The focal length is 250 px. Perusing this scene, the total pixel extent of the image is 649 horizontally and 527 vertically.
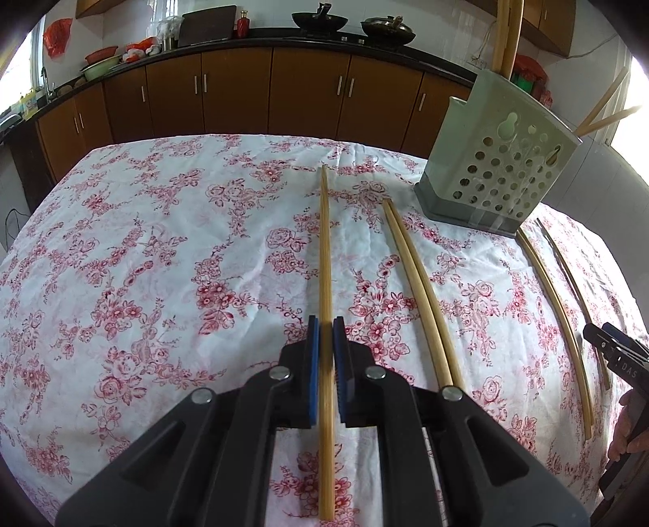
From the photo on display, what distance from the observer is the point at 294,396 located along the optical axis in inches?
2.72

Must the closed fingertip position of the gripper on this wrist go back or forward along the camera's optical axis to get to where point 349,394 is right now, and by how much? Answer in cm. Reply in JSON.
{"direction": "back", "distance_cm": 6.1}

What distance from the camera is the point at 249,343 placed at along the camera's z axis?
4.76 inches

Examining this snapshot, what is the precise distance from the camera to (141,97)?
923 millimetres

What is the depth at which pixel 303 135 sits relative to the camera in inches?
49.14

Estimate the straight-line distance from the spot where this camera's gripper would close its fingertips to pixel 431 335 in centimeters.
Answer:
6.5

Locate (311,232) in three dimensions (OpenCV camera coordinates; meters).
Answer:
(-0.008, -0.023, 0.178)

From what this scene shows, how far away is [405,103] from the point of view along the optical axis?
3.515 ft

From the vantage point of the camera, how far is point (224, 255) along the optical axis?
154 mm

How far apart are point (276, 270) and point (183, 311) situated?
2.45 inches

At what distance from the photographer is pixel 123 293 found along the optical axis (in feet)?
0.404

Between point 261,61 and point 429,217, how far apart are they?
124.3 cm

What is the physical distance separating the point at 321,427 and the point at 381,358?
0.049 meters

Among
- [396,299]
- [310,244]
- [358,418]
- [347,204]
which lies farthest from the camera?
[347,204]

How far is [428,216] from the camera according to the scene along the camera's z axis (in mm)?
213

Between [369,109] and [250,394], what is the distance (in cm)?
138.2

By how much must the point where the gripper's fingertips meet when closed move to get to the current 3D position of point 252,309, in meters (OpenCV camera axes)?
(-0.039, -0.010, 0.003)

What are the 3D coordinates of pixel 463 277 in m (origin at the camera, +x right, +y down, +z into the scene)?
(0.110, 0.010, 0.172)

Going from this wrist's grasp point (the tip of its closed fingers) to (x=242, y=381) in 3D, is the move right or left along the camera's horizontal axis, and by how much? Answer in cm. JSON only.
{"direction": "left", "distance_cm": 3.9}

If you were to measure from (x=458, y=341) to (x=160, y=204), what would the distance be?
25.1cm

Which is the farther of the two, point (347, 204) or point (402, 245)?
point (347, 204)

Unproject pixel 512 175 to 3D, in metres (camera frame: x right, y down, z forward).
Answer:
(0.169, -0.079, 0.164)

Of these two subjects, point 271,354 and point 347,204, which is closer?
point 271,354

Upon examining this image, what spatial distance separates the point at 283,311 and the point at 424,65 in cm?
138.2

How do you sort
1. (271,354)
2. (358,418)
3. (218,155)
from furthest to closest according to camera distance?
(218,155), (271,354), (358,418)

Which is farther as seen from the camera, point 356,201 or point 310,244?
point 356,201

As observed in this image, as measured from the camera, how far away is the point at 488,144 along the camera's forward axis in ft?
0.481
